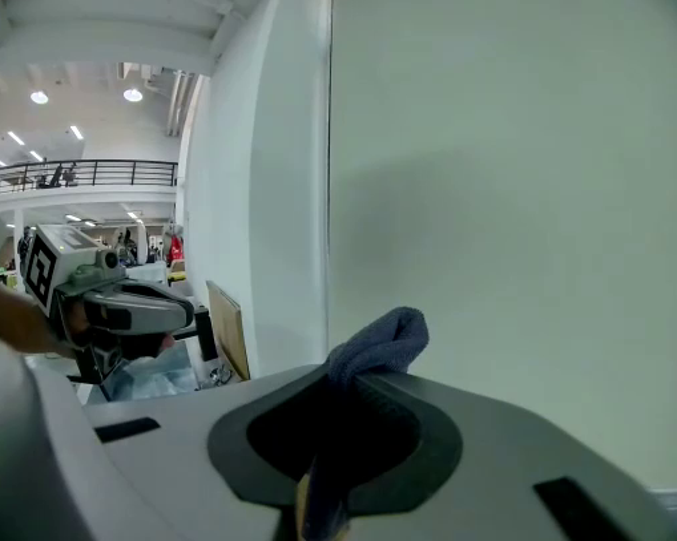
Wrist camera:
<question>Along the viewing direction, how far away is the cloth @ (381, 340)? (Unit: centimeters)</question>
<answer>9 cm</answer>
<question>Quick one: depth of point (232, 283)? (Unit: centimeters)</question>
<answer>59 cm</answer>
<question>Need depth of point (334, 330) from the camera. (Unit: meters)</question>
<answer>0.59 m</answer>
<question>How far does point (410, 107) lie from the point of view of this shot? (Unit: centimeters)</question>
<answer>36 cm</answer>
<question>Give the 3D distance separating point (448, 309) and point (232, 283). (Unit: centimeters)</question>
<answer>60 cm</answer>
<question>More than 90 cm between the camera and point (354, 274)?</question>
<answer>no</answer>
